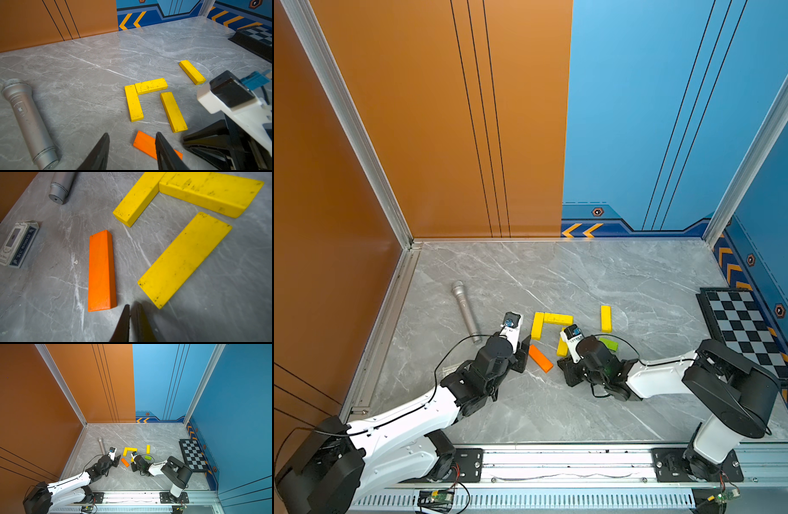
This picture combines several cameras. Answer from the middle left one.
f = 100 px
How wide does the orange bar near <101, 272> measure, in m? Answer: For the orange bar near <101, 272>, the width is 0.031 metres.
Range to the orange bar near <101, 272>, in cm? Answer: Seen from the camera, the orange bar near <101, 272> lies at a depth of 11.2 centimetres.
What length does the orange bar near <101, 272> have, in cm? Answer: Tip to tip, the orange bar near <101, 272> measures about 8.9 centimetres.
